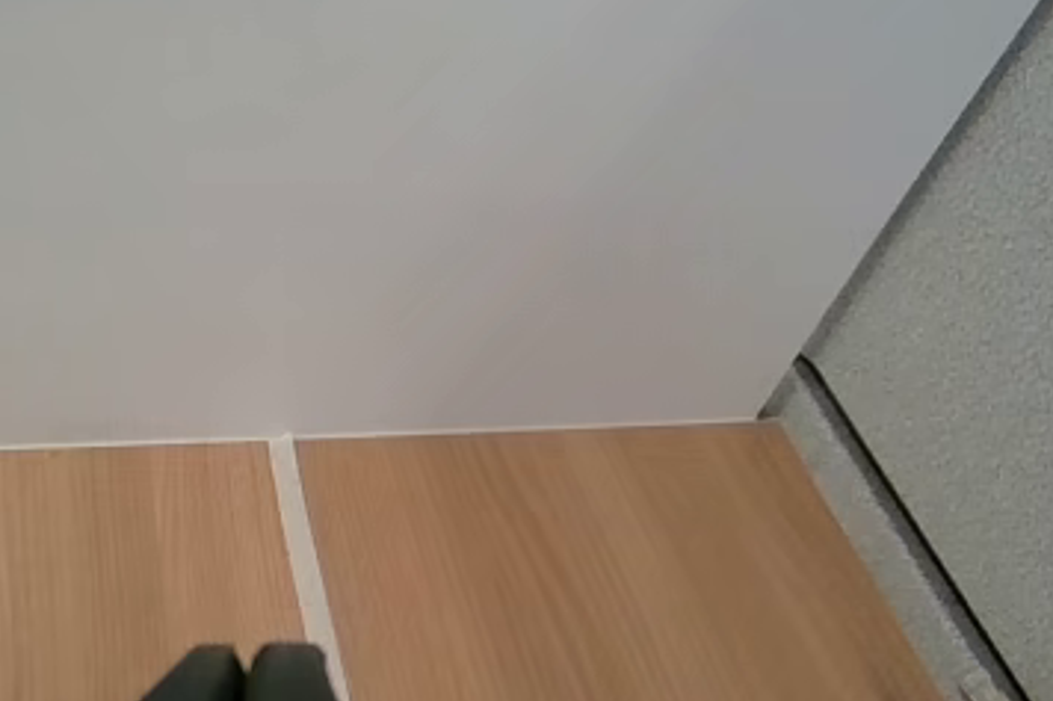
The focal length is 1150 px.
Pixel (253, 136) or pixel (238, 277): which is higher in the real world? Pixel (253, 136).
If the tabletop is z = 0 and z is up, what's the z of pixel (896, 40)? ~0.229 metres.
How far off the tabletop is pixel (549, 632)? ~0.000 metres.
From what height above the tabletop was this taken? ~0.401 metres.
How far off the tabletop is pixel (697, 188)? ~0.155 metres.
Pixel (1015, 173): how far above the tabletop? ~0.194 metres.
